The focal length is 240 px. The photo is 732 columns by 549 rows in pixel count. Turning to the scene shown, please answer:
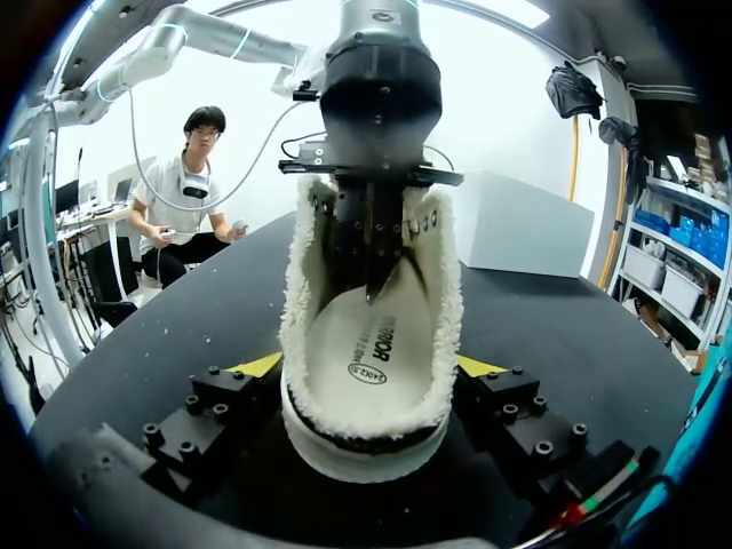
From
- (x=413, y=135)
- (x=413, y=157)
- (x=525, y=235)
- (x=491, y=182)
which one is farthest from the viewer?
(x=525, y=235)

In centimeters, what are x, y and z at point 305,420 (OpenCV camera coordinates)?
(-1.9, 4.5, 6.2)

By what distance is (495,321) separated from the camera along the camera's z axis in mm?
197

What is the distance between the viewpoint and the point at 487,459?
0.08 metres

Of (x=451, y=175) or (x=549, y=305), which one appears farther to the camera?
(x=549, y=305)

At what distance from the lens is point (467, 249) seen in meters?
0.33

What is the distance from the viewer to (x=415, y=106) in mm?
107

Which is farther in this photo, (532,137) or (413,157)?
(532,137)

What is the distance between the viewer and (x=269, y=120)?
1.13 m

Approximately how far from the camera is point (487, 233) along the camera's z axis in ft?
1.01

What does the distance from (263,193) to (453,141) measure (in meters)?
1.17

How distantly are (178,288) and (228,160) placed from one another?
1.42 m

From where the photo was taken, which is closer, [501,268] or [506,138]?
[501,268]

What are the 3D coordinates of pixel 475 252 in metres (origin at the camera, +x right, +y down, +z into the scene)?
(0.153, -0.029, 0.320)

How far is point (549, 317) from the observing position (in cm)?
20.6

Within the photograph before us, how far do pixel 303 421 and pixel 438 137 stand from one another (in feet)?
4.75

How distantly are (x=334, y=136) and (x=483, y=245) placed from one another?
0.868 feet

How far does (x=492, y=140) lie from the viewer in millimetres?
1144

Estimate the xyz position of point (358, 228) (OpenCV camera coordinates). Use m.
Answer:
(-0.006, -0.030, 0.162)

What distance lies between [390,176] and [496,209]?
218 mm

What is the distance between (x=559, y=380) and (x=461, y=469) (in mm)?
108

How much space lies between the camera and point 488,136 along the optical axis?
113.9 cm

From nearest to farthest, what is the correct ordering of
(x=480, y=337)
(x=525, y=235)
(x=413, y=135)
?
(x=413, y=135) < (x=480, y=337) < (x=525, y=235)
